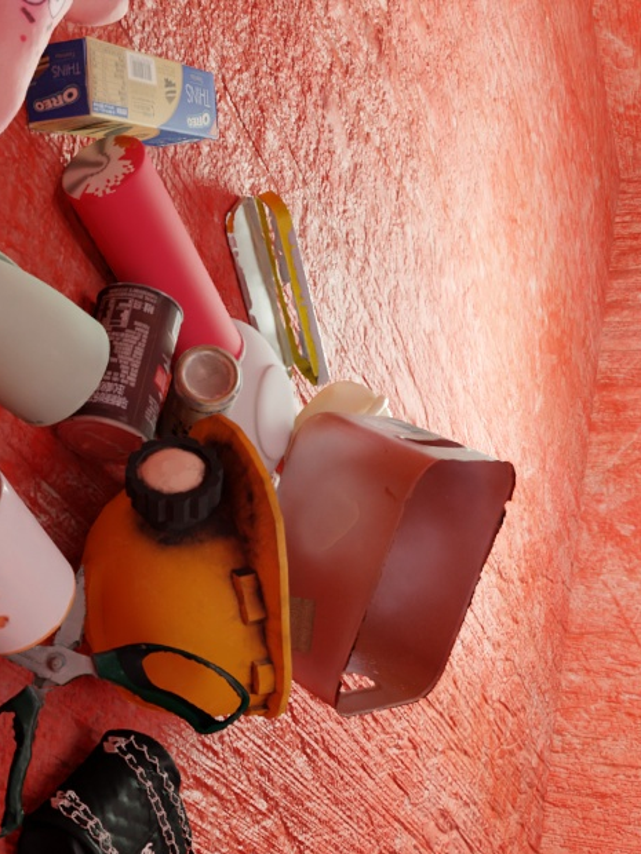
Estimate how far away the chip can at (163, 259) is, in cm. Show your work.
Edges: (124, 134), (237, 357)
Physical size across the line of sight ≈ 19.9 cm
Size in the image = sqrt((237 - 124)^2 + (357 - 134)^2) = 250 px
Focal length ≈ 1260 px
Depth = focal length * physical size / size in the image = 1260 * 19.9 / 250 = 100.3 cm
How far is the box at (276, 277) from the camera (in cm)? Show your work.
Edges: (265, 192), (313, 385)
Physical size across the line of sight ≈ 19.8 cm
Size in the image = sqrt((313 - 265)^2 + (385 - 192)^2) = 199 px
Depth = focal length * physical size / size in the image = 1260 * 19.8 / 199 = 125.4 cm
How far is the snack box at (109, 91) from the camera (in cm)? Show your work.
Edges: (29, 85), (217, 108)
Physical size across the line of sight ≈ 14.5 cm
Size in the image = sqrt((217 - 29)^2 + (108 - 85)^2) = 189 px
Depth = focal length * physical size / size in the image = 1260 * 14.5 / 189 = 96.7 cm
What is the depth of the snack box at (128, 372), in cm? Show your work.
Edges: (152, 287), (96, 461)
Physical size across the line of sight ≈ 13.8 cm
Size in the image = sqrt((152 - 96)^2 + (461 - 287)^2) = 183 px
Depth = focal length * physical size / size in the image = 1260 * 13.8 / 183 = 95.0 cm
